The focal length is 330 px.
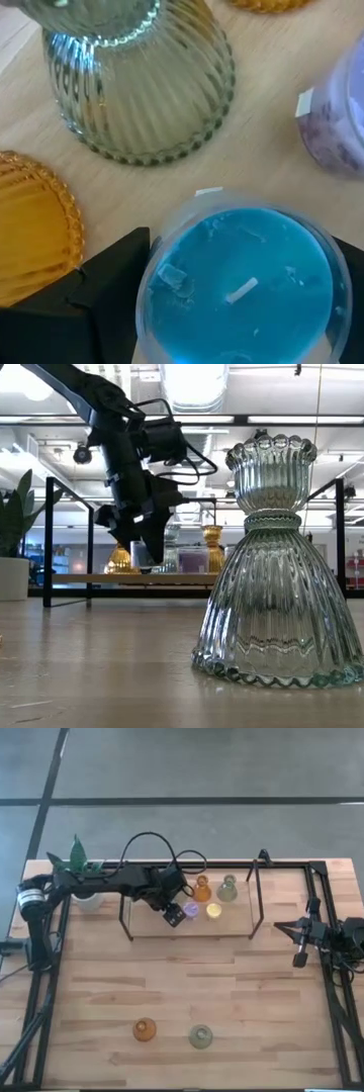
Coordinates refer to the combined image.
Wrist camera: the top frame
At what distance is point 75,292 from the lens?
65 millimetres

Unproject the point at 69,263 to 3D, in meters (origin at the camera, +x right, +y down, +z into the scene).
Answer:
(-0.044, 0.032, 0.131)

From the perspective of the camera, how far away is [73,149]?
5.77 inches

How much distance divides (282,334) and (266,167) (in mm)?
74

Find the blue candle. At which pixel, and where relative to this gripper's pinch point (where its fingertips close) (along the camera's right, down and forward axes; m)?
(238, 283), offset (-0.001, 0.006, -0.026)

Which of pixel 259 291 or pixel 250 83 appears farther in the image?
pixel 250 83

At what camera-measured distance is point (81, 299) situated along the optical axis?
62 mm

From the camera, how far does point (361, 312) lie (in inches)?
2.82

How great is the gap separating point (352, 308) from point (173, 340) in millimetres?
44

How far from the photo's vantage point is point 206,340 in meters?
0.082

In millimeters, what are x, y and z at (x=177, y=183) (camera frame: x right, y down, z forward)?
(-2, 1, 143)

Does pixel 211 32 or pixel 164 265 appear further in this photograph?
pixel 211 32

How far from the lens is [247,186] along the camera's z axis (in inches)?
5.51

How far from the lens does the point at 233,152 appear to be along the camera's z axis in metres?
0.142

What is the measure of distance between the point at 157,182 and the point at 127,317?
72 mm

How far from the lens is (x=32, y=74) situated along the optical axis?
153 millimetres

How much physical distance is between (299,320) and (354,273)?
0.062 feet
